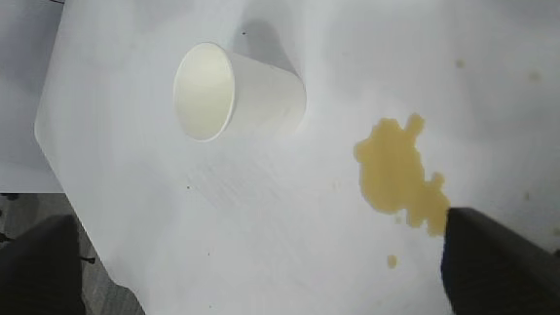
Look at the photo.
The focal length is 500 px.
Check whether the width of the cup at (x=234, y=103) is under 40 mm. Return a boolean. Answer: false
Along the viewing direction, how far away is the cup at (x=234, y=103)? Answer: ~31.2 cm
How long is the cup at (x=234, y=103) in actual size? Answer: ~9.6 cm
